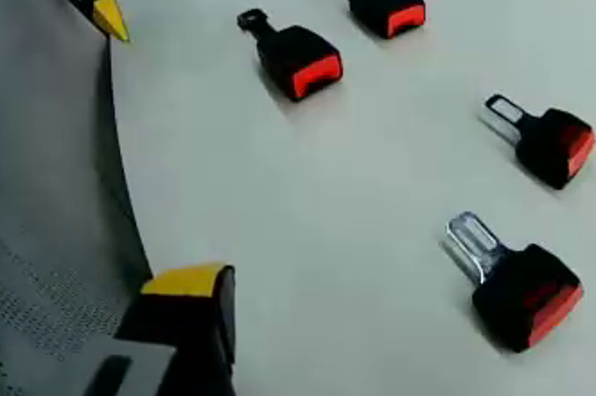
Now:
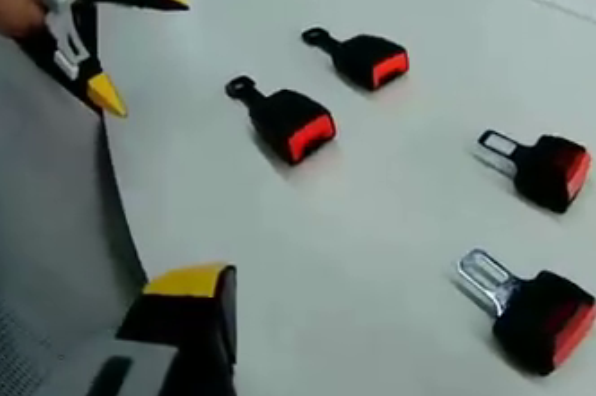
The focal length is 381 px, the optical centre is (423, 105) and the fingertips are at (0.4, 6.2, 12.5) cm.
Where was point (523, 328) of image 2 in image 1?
[504, 301]
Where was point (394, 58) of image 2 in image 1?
[411, 9]
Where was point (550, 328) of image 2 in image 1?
[531, 305]
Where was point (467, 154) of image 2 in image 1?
[472, 116]
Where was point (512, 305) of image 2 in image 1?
[496, 274]
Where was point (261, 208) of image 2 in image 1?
[258, 146]
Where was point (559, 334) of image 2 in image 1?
[539, 311]
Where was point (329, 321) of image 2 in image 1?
[310, 270]
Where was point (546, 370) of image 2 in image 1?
[521, 347]
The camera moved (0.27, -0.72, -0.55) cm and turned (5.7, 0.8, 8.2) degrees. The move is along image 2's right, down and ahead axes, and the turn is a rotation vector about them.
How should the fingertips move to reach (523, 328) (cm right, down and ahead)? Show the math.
Same point in image 1: (504, 301)
Lens distortion: too large to triangulate
Depth ~ 16.7 cm
Right of the camera ~ 5.1 cm
Down from the camera ~ 11.5 cm
Offset = (right, down, depth) - fingertips = (5.1, 11.5, 16.7) - (0.4, 6.2, 12.5) = (4.7, 5.3, 4.2) cm
Would the fingertips close on that exact spot? no
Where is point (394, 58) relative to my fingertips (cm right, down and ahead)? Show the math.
Same point in image 1: (411, 9)
Lens distortion: small
Corrected for the turn = (411, 9) rotated by (-5.7, -0.8, -8.2) degrees = (395, 51)
Shift in y = 51 - 58 = -7 px, too small to triangulate
Depth ~ 36.0 cm
Right of the camera = (x - centre x) * depth / focal length = (394 - 423) * 36.0 / 381 = -2.7 cm
Down from the camera = (y - centre y) * depth / focal length = (58 - 105) * 36.0 / 381 = -4.4 cm
Offset = (right, down, depth) - fingertips = (-2.7, -4.4, 36.0) - (0.4, 6.2, 12.5) = (-3.1, -10.6, 23.5) cm
Would the fingertips close on that exact spot? no
